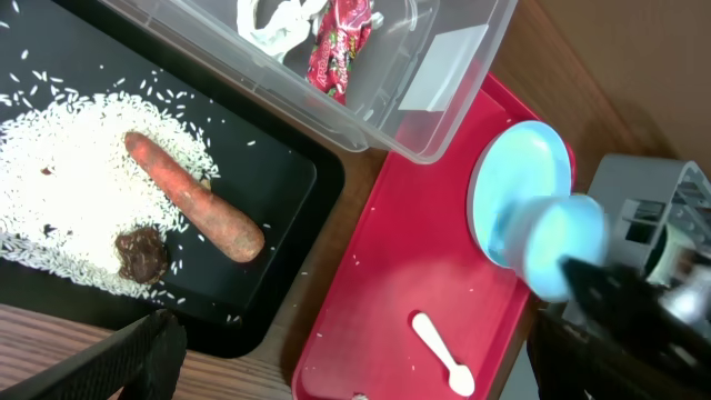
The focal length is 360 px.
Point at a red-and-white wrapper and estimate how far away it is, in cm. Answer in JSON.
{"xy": [338, 50], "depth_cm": 29.1}
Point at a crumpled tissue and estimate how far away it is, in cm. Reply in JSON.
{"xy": [278, 20], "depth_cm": 26.8}
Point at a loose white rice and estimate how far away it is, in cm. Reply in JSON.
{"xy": [77, 167], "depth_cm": 24.9}
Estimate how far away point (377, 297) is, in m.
0.39
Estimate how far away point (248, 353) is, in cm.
33.2
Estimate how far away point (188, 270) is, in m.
0.30
